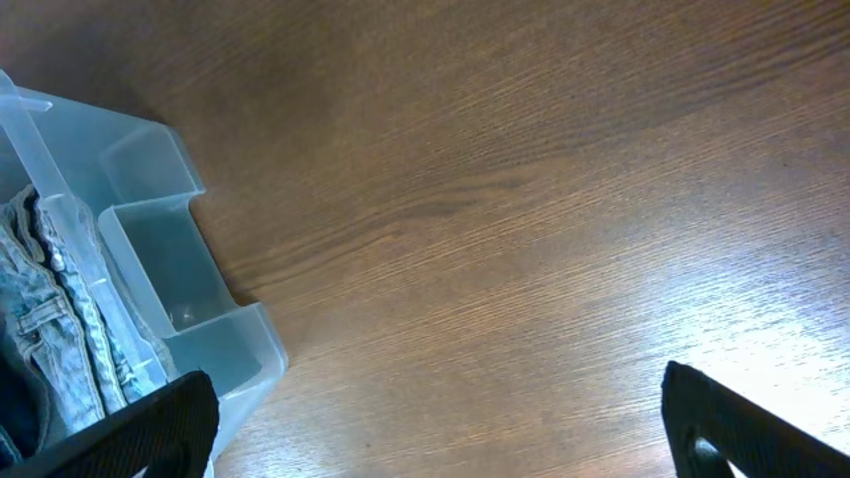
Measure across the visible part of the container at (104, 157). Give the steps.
Actual size ≈ 25.7 cm
Edges: (25, 89), (267, 392)
Size in pixels = √((267 − 25)² + (392 − 89)²) = 388 px
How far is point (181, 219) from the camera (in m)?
0.355
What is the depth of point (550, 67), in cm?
29.5
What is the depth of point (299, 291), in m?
0.360
